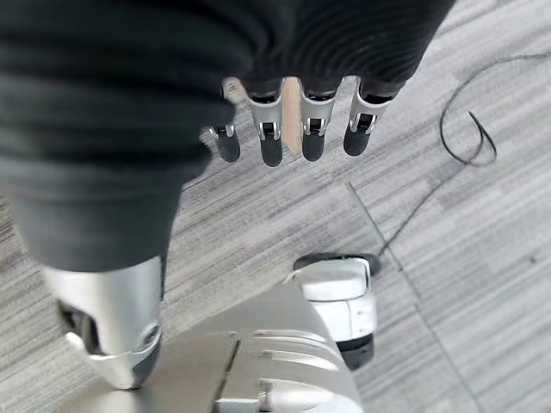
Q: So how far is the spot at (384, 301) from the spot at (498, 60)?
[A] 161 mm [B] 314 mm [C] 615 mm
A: C
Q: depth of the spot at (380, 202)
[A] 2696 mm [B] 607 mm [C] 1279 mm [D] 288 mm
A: B
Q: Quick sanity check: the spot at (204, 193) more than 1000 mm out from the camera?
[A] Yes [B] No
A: B
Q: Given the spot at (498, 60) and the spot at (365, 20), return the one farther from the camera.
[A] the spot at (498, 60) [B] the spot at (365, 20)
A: A
